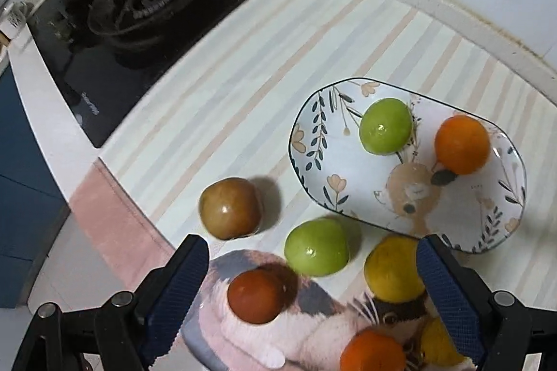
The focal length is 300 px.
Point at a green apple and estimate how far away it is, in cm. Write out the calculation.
Position in the image: (315, 246)
Endpoints: (284, 253), (346, 242)
Span in the image = sqrt((346 - 284)^2 + (253 - 242)^2) = 63 px
Actual span: about 5.8 cm
Depth = focal length * actual span / span in the image = 300 * 5.8 / 63 = 27.6 cm
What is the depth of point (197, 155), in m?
0.34
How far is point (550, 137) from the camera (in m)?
0.33
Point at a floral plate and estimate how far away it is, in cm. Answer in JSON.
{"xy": [404, 192], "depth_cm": 30.8}
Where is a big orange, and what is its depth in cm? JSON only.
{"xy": [463, 146], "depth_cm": 27.4}
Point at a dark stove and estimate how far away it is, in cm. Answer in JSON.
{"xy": [124, 17], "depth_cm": 40.4}
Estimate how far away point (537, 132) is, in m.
0.33
